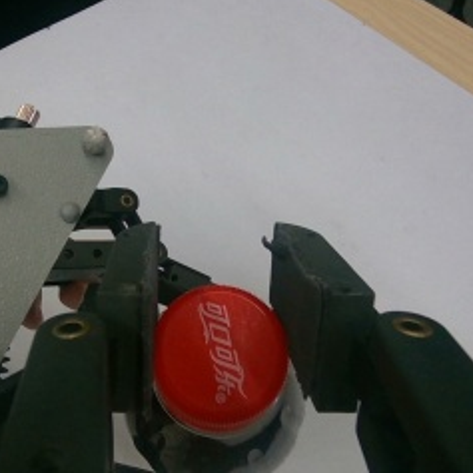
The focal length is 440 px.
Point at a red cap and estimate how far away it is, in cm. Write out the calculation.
Pixel: (220, 338)
Edges: (220, 286), (220, 434)
Span in the image = 434 − 286 = 148 px
True span ≈ 3.1 cm
Depth = focal length × true span / span in the image = 440 × 3.1 / 148 = 9.2 cm
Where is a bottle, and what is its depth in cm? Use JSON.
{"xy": [222, 426], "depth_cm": 9.0}
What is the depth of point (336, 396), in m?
0.094
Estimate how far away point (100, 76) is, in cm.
39.9
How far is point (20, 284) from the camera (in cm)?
6.6
